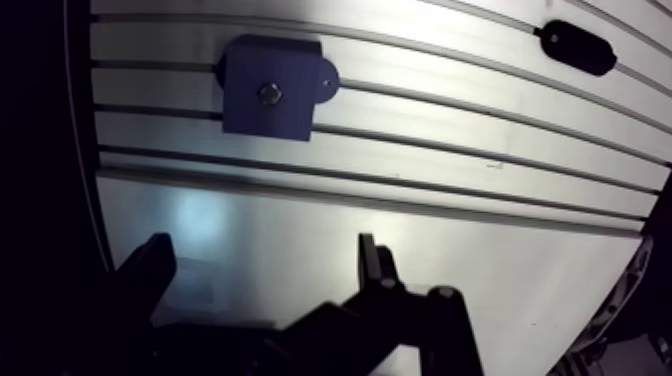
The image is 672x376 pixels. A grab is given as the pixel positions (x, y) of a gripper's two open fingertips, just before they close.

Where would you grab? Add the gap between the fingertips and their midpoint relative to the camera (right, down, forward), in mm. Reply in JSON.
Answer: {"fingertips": [[567, 77], [588, 19]], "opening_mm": 72, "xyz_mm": [268, -163, 330]}

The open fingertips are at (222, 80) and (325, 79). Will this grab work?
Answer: Yes

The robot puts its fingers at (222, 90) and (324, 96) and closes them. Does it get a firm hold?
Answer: Yes

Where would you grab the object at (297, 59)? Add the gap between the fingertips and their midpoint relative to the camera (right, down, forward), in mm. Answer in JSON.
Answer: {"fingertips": [[222, 80], [325, 90]], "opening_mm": 90, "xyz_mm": [-50, -97, 318]}

